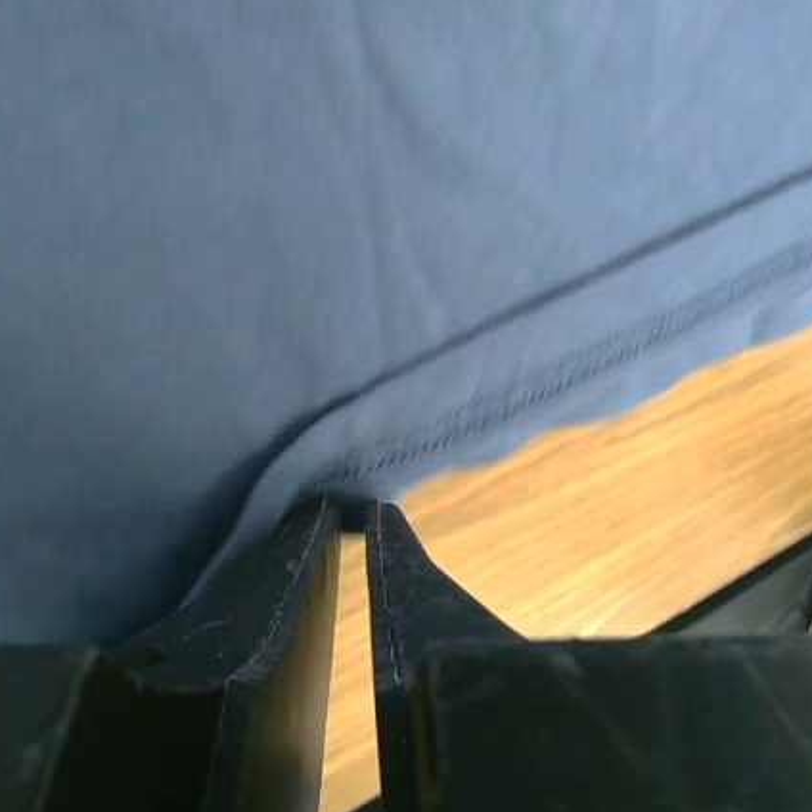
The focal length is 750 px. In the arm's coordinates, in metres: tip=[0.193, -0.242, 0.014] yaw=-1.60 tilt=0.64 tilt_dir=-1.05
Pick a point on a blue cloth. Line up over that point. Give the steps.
Blue cloth: at (148, 253)
Spot straight below the gripper: (344, 506)
Error right in the picture ~ -0.030 m
Error up in the picture ~ 0.059 m
Picture right, in the arm's axes = (cos(yaw), sin(yaw)) = (cos(-1.60), sin(-1.60)) = (-0.029, -1.000)
Picture up, in the arm's axes = (-sin(yaw), cos(yaw)) = (1.000, -0.029)
Move = error right * picture right + error up * picture up = -0.030 * (-0.029, -1.000) + 0.059 * (1.000, -0.029) = (0.060, 0.028) m
Target = tip + move = (0.193, -0.242) + (0.060, 0.028) = (0.253, -0.214) m
Length of the move = sqrt(0.060**2 + 0.028**2) = 0.066 m
Lined up already (within 0.02 m)? 0.066 >= 0.02, so no
